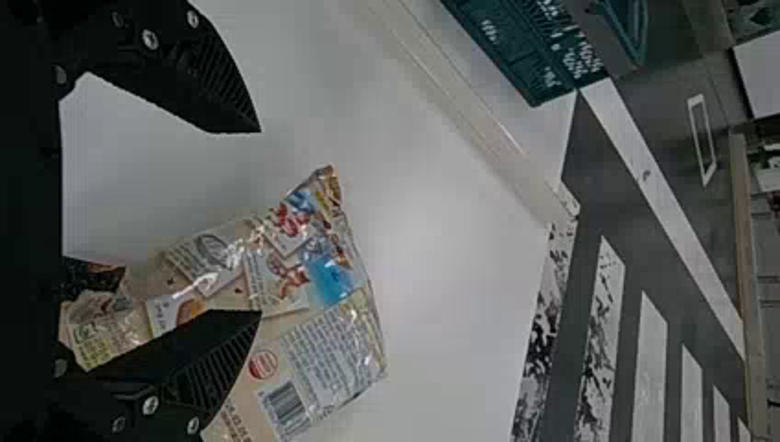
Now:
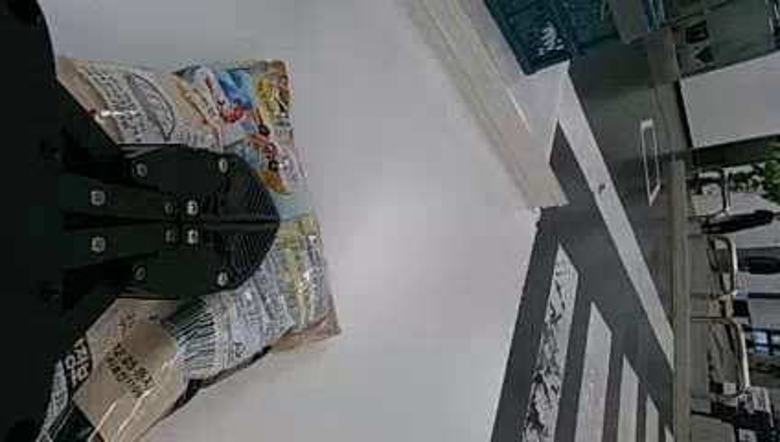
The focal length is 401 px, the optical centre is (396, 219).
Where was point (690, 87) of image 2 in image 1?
[746, 54]
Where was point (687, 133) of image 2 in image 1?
[746, 103]
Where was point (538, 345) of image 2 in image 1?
[585, 338]
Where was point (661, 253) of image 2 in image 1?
[721, 235]
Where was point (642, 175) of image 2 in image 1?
[694, 155]
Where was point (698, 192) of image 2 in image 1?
[764, 166]
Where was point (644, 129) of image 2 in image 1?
[693, 107]
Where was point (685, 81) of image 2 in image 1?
[740, 48]
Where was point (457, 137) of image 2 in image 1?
[468, 178]
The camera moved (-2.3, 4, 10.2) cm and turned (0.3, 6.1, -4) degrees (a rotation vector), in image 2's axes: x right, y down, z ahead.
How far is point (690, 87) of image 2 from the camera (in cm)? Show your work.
Same point in image 1: (746, 54)
Lens distortion: small
Without the rotation = (746, 54) rotated by (-0.3, -6.1, 4) degrees = (686, 91)
Parallax in x = 686 − 690 = -4 px, too small to triangulate
Depth by eye ≈ 812.6 cm
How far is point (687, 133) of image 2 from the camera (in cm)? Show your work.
Same point in image 1: (746, 103)
Lens distortion: small
Without the rotation = (746, 103) rotated by (-0.3, -6.1, 4) degrees = (683, 136)
Parallax in x = 683 − 687 = -4 px, too small to triangulate
Depth by eye ≈ 864.1 cm
